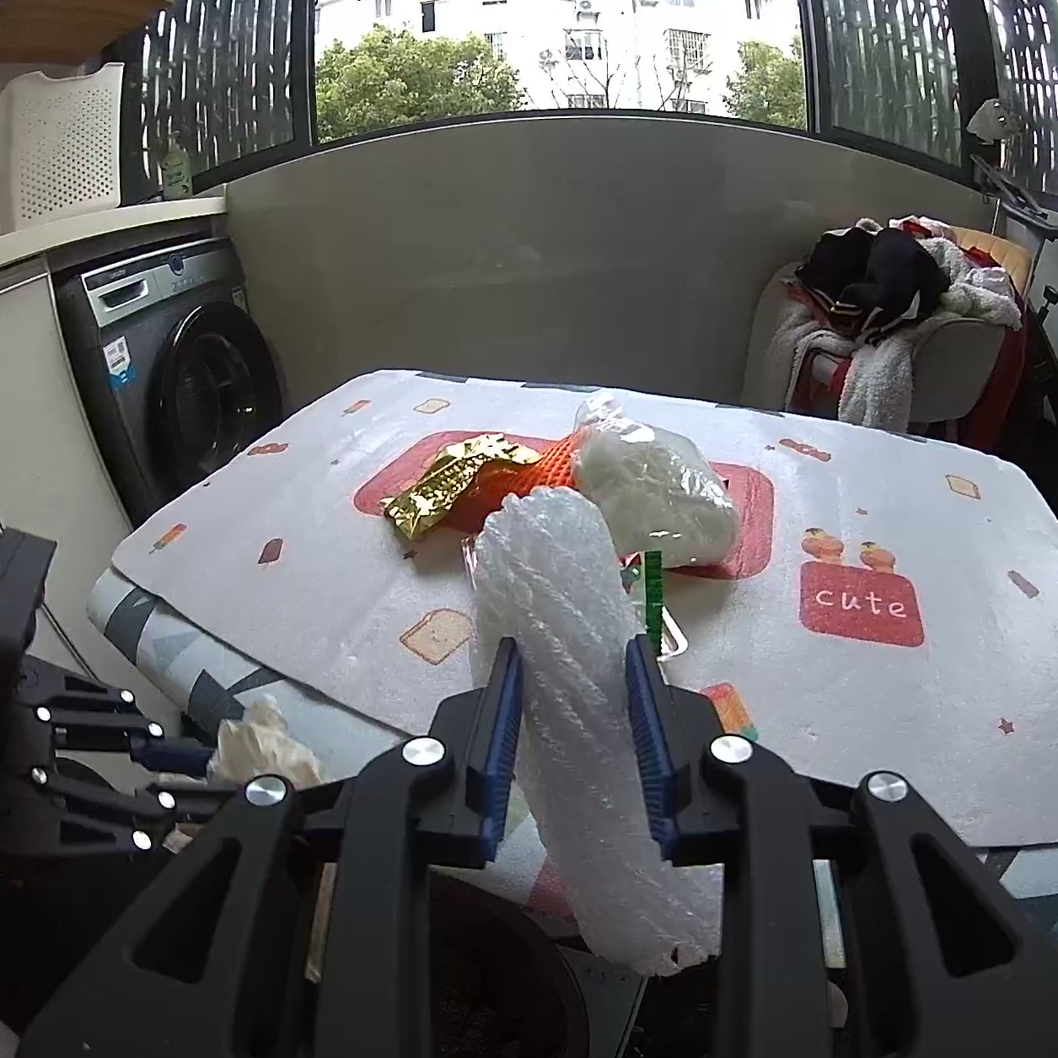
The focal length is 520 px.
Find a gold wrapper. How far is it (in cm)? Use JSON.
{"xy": [421, 506], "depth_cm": 40.7}
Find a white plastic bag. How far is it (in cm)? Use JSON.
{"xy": [655, 491], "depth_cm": 32.7}
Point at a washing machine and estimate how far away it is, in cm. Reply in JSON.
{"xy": [173, 365], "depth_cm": 71.1}
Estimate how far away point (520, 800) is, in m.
0.228
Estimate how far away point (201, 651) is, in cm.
30.7
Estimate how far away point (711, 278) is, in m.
1.201
